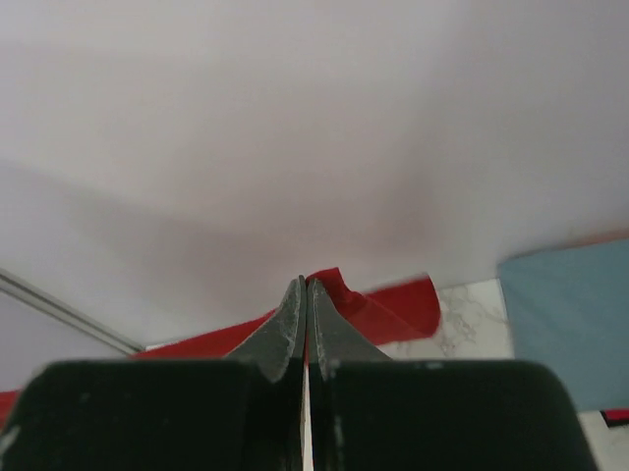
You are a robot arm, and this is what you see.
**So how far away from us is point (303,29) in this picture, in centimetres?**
37.2 cm

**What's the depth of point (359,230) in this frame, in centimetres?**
58.9 cm

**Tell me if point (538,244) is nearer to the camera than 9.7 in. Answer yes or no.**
No

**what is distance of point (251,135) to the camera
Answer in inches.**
18.6 in

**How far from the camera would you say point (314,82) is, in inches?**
16.2 in

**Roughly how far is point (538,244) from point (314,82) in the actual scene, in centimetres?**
42.6 cm

